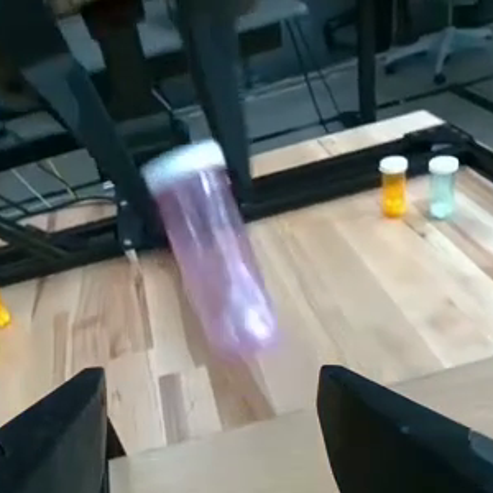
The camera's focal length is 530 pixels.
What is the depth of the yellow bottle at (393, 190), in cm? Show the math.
True size ≈ 6.5 cm
Edges: (393, 156), (393, 217)
Size in pixels = 217 - 156 = 61 px
Distance = focal length · true size / size in pixels = 530 · 6.5 / 61 = 56.5 cm
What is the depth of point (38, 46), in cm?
15.3
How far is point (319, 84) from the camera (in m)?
3.353
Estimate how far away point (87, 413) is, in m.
0.083
